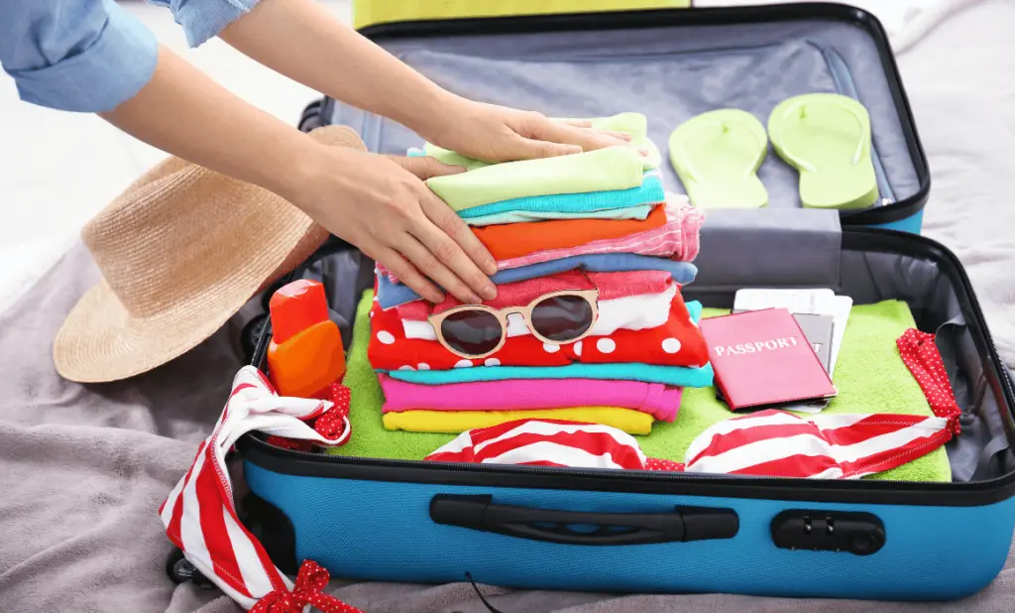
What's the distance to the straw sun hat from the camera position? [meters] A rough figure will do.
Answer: Around 1.4 m.
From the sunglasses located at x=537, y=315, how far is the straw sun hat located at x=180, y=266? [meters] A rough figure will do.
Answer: Around 0.4 m.
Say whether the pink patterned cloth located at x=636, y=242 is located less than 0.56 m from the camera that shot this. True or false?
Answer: False.
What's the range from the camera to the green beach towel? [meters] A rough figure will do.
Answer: Around 1.3 m.
